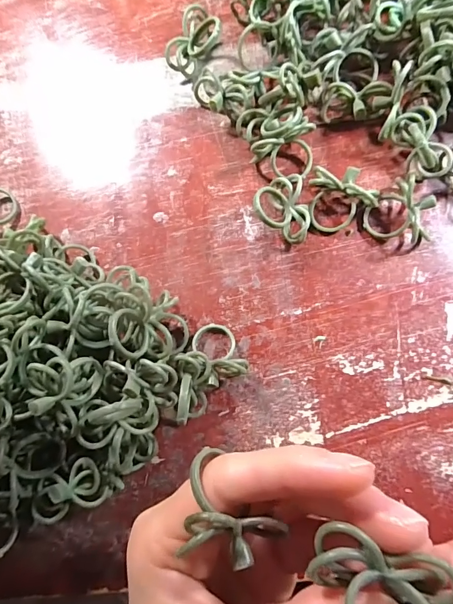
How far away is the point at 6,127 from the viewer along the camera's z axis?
229 millimetres

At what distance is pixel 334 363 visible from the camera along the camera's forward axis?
0.20m

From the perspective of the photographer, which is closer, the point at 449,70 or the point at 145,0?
the point at 449,70

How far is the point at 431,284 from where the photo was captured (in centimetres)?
20.2

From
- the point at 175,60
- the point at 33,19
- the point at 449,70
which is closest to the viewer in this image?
the point at 449,70

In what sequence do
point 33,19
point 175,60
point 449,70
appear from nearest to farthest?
1. point 449,70
2. point 175,60
3. point 33,19

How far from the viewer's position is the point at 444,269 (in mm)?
203

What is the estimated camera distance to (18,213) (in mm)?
220

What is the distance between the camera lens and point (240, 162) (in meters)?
0.22

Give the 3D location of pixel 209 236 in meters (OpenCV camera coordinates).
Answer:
(-0.009, -0.036, 0.213)

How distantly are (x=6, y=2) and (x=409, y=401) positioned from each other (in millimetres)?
335

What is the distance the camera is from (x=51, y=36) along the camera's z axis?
0.778 feet

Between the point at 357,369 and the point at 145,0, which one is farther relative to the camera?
the point at 145,0

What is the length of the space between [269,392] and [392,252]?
0.10 meters

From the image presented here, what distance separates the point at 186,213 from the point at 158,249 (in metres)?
0.03

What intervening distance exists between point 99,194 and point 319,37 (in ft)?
0.47

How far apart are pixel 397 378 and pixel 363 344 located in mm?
23

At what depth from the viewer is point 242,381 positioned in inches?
7.85

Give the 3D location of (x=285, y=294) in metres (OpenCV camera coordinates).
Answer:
(0.031, -0.004, 0.205)

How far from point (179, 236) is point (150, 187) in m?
0.03

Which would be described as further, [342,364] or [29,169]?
[29,169]

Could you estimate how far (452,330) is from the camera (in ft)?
0.65

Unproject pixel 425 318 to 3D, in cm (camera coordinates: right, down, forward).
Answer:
(10.1, 0.8, 20.0)
